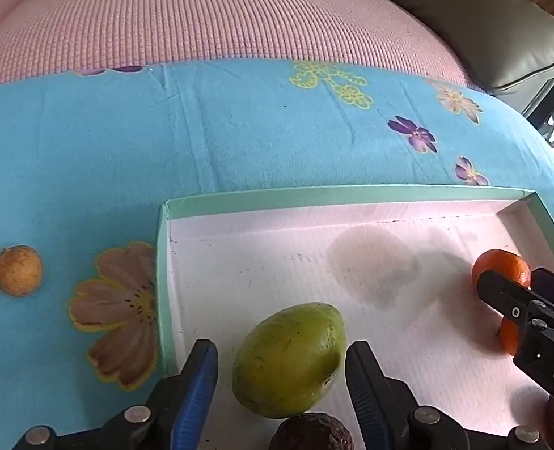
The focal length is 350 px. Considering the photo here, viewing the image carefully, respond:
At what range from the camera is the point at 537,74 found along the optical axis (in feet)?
1.421

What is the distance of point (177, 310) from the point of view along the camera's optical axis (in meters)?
0.143

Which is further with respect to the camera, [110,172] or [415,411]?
[110,172]

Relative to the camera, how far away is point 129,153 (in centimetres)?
19.6

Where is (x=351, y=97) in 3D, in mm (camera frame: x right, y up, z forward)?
(64, 112, 284)

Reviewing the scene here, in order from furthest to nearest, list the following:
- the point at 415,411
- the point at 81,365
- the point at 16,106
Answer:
the point at 16,106 > the point at 81,365 > the point at 415,411

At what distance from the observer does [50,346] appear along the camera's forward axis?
0.411 feet

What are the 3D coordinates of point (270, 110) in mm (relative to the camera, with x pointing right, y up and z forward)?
(-5, 84, 245)

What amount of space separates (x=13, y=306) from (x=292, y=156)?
184mm

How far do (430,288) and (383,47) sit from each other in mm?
345

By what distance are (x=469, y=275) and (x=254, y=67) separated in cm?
23.5

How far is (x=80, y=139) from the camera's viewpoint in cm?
19.4

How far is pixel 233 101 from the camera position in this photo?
0.795 feet

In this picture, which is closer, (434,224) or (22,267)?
(22,267)

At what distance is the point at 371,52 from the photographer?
0.384 metres

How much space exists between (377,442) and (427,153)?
0.248 metres

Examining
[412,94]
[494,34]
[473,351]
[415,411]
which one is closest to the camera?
[415,411]

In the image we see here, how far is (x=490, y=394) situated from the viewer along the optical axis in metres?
0.155

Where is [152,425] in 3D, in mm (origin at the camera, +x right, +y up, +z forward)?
(-30, -47, 69)

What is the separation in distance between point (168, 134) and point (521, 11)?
0.631 metres

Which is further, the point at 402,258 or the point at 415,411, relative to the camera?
the point at 402,258

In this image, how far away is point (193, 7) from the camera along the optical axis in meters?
0.333

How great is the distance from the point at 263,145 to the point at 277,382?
155mm
